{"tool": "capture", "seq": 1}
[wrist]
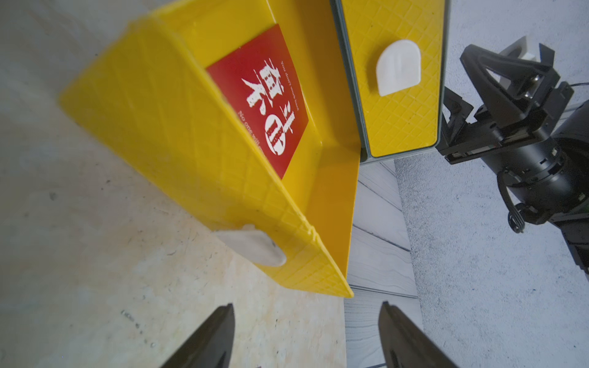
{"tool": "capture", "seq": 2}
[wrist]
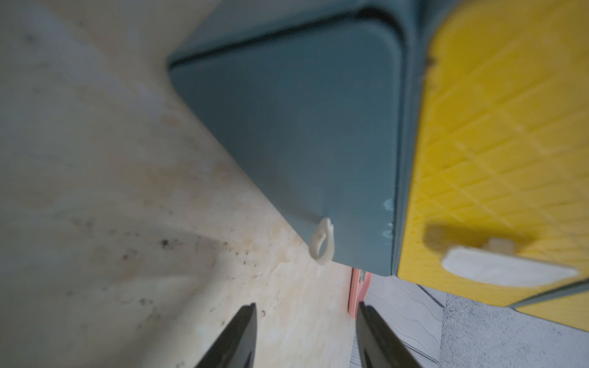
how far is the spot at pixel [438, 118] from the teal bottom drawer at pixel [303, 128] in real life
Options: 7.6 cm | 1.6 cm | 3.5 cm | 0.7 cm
3.5 cm
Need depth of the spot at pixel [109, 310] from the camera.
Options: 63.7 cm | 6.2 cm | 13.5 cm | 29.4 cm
6.2 cm
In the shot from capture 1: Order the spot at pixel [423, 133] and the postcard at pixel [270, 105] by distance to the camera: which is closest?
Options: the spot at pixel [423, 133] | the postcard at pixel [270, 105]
the postcard at pixel [270, 105]
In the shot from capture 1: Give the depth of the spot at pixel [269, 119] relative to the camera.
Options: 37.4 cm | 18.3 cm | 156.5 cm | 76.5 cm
18.3 cm
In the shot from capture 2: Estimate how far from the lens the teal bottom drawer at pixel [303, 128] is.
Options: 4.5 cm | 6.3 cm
6.3 cm
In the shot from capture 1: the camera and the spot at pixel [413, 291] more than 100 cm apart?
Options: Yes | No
No
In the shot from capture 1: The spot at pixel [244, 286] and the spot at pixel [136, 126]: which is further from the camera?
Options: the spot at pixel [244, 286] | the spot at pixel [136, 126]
the spot at pixel [244, 286]
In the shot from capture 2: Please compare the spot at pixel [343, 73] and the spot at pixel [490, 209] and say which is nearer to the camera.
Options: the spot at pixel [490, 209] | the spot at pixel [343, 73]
the spot at pixel [343, 73]
